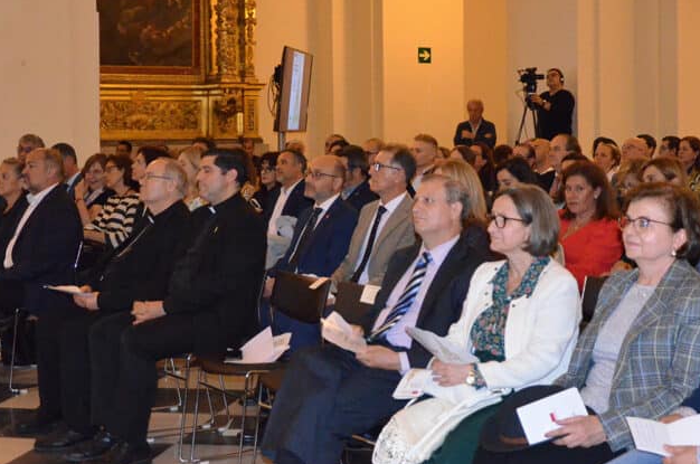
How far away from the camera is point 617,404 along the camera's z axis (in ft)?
12.2

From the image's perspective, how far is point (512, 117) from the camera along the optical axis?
1330 cm

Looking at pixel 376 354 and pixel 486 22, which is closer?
pixel 376 354

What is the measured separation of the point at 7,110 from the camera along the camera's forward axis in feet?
34.9

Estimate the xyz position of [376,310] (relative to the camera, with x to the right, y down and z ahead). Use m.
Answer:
(0.10, 0.30, 4.98)

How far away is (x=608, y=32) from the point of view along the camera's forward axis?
12.7m

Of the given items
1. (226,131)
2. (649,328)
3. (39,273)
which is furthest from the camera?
(226,131)

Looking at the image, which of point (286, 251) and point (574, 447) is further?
point (286, 251)

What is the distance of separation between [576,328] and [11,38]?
304 inches

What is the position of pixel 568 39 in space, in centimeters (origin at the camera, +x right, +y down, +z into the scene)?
(216, -190, 1248)

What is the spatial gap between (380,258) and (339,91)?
32.5 ft

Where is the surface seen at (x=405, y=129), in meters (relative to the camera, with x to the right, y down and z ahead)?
(0.67, -1.25, 15.38)

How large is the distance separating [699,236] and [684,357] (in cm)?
44

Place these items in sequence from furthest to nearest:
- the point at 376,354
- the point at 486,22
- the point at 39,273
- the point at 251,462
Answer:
the point at 486,22, the point at 39,273, the point at 251,462, the point at 376,354

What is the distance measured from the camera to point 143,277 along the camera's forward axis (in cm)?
604

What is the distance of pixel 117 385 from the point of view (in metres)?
5.71

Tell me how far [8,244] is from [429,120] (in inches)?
351

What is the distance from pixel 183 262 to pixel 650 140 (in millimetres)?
6008

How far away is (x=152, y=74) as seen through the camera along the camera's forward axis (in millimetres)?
15106

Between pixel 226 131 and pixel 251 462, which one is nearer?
pixel 251 462

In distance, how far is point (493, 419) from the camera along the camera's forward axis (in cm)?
379

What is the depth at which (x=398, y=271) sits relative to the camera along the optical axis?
4.95m

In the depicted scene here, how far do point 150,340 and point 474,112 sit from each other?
8187 mm
